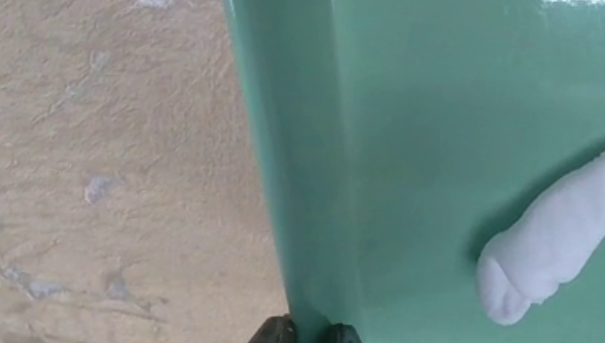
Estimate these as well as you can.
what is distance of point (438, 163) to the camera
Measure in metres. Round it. Maybe 0.13m.
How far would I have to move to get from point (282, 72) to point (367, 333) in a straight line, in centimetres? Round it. Approximately 7cm.
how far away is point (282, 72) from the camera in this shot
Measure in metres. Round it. The camera is 0.12m from point (282, 72).
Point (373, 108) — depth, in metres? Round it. It's about 0.13m away.
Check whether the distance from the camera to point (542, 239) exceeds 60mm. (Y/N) Y
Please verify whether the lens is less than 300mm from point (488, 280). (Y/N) Y
